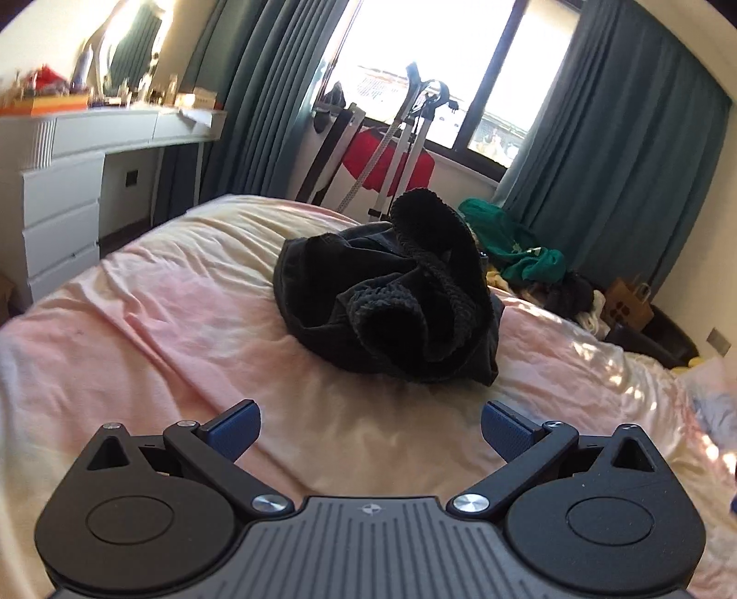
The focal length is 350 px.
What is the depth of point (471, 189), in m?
1.676
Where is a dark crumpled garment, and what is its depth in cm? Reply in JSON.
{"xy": [387, 295], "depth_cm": 30.3}
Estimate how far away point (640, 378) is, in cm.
68.8
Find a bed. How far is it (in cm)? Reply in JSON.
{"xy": [161, 295], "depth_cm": 31.4}
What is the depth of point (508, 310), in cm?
66.1
